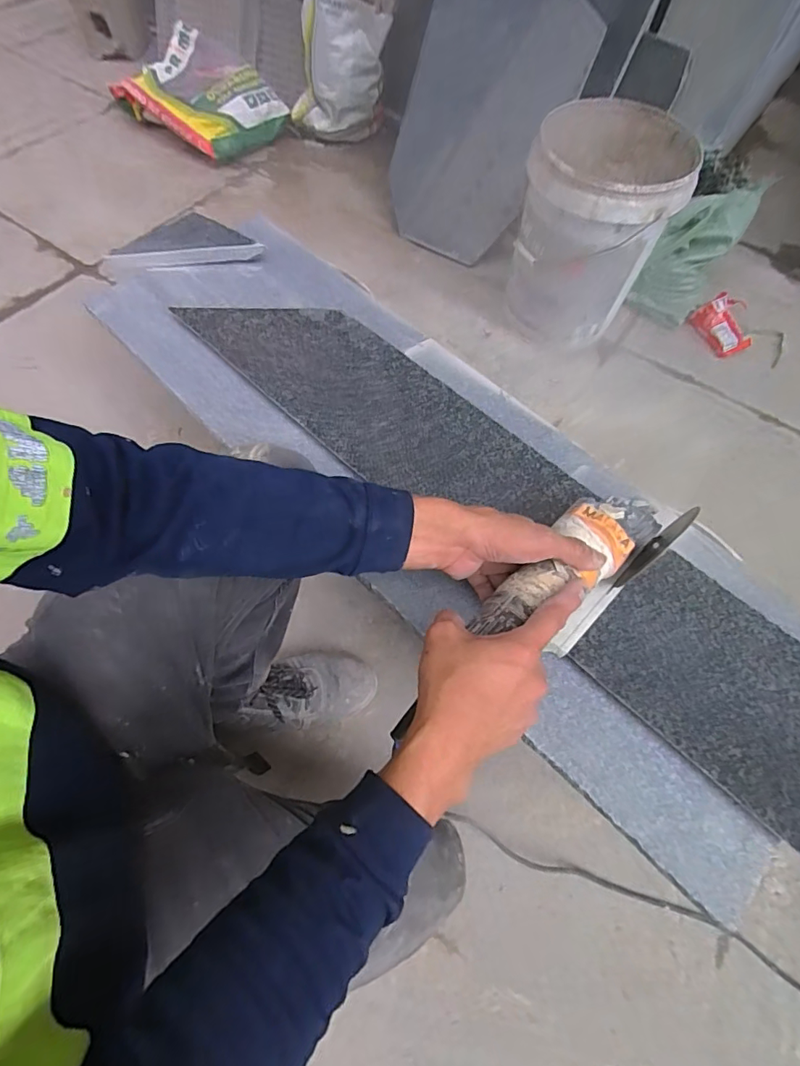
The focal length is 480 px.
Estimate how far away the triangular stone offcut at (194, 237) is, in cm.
74.4
